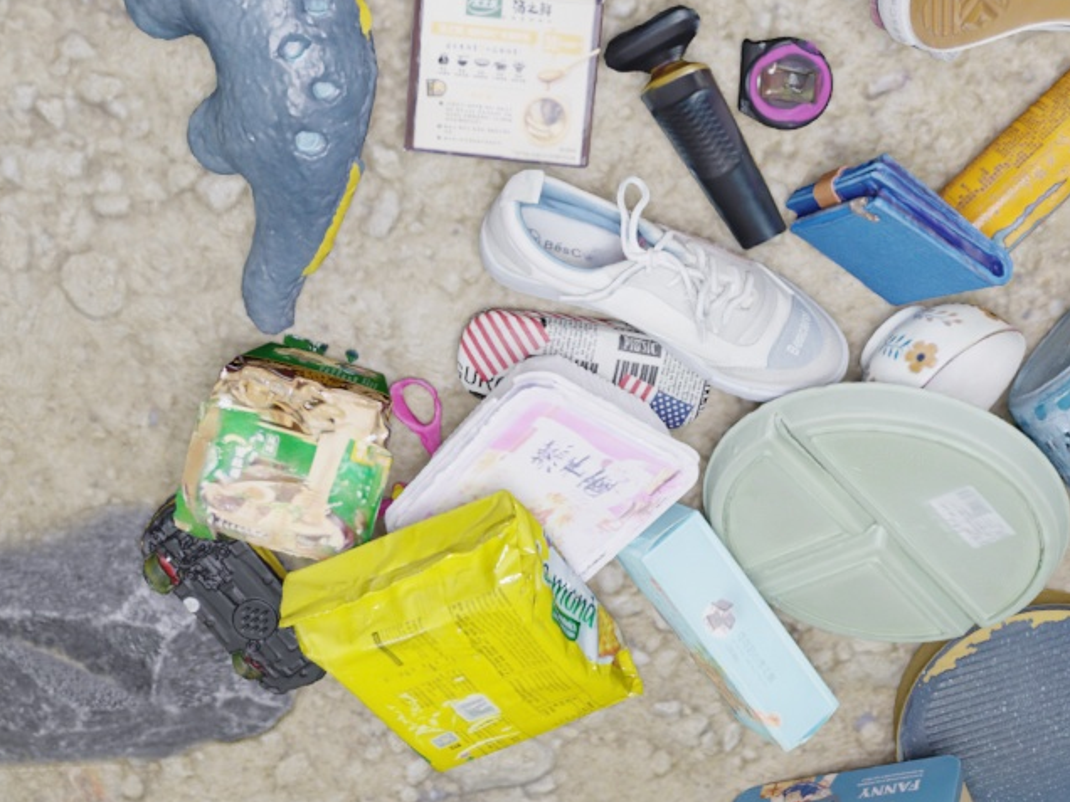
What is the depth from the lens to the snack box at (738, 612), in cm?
101.2
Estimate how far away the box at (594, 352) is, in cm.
98.9
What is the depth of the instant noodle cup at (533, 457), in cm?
96.4
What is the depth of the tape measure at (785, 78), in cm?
94.1
